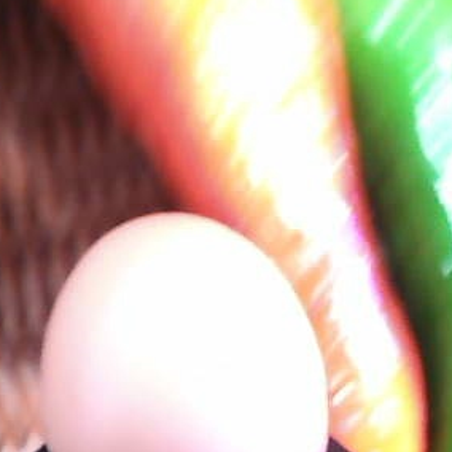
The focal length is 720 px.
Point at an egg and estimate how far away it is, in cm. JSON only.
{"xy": [185, 395], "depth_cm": 8.5}
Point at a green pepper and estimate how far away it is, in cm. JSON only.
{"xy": [440, 124], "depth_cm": 13.0}
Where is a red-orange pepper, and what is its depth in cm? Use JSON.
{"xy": [196, 10], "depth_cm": 10.8}
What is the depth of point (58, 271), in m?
0.150
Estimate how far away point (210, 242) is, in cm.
9.8
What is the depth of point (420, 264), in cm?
14.3
